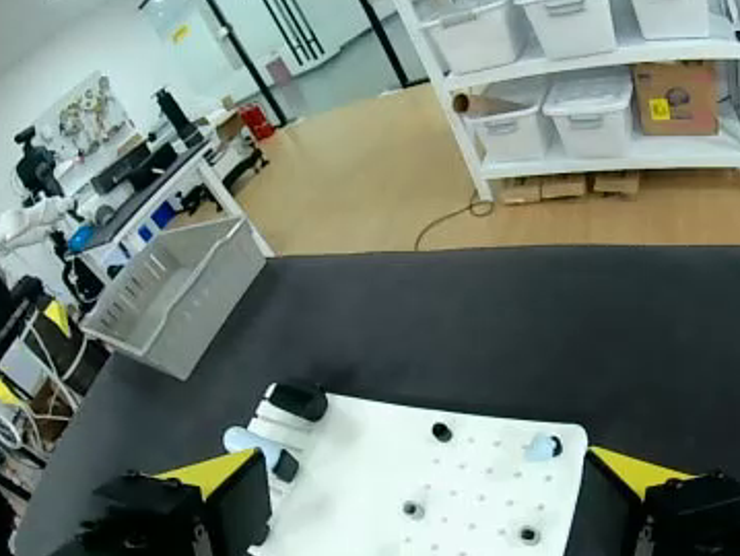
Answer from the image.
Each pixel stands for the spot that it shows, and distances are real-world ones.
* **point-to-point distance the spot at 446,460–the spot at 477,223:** 1.55 m
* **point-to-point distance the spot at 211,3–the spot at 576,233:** 4.02 m
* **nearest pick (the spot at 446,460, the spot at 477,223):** The spot at 446,460
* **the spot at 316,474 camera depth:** 0.32 m
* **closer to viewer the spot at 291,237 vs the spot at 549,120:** The spot at 549,120
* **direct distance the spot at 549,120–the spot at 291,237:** 1.50 m
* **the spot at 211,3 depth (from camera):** 3.46 m
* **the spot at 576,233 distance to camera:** 1.43 m
